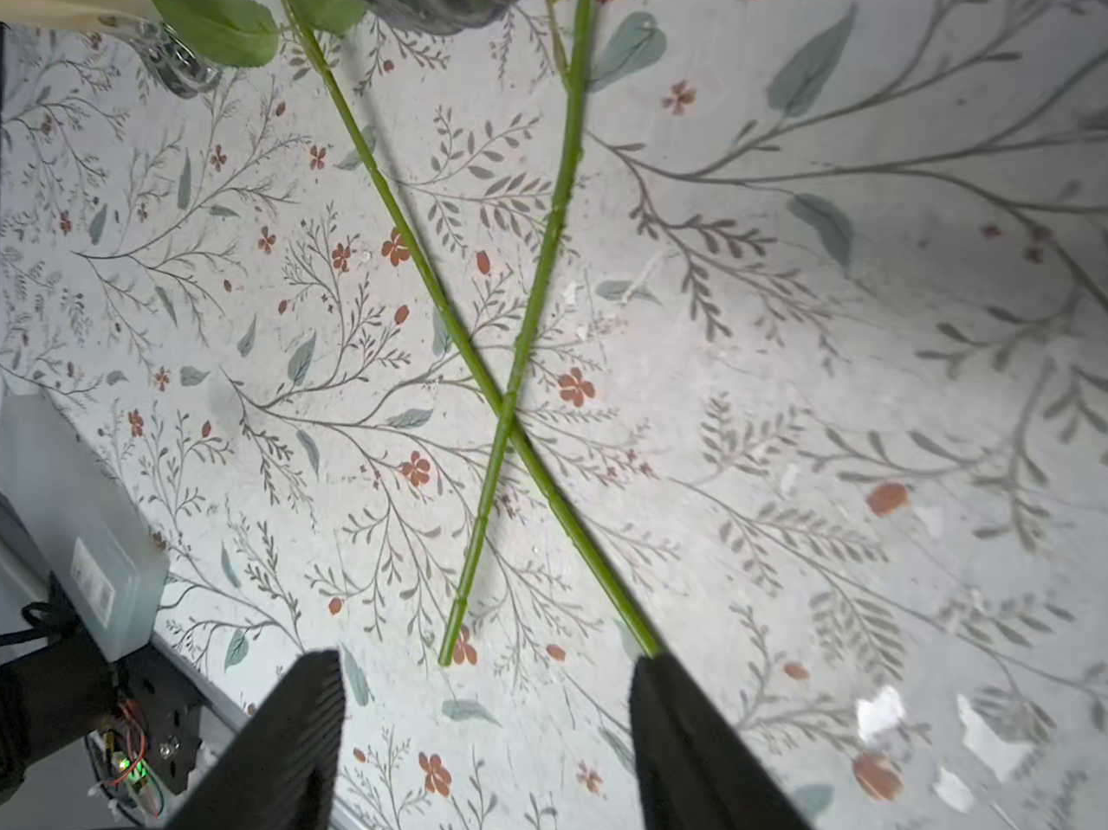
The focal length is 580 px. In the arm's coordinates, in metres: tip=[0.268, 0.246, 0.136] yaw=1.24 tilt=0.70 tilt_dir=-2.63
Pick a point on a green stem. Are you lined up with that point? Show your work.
Green stem: at (634, 619)
Spot straight below the gripper: (693, 500)
Error right in the picture ≈ -0.020 m
Error up in the picture ≈ -0.043 m
Picture right, in the arm's axes = (cos(yaw), sin(yaw)) = (cos(1.24), sin(1.24)) = (0.325, 0.946)
Picture up, in the arm's axes = (-sin(yaw), cos(yaw)) = (-0.946, 0.325)
Move = error right × picture right + error up × picture up = -0.020 × (0.325, 0.946) + (-0.043) × (-0.946, 0.325) = (0.034, -0.033) m
Goal = tip + move = (0.268, 0.246) + (0.034, -0.033) = (0.302, 0.213) m
Length of the move = √(0.034² + (-0.033)²) = 0.047 m
Lined up (within 0.02 m)? 0.047 ≥ 0.02, so no
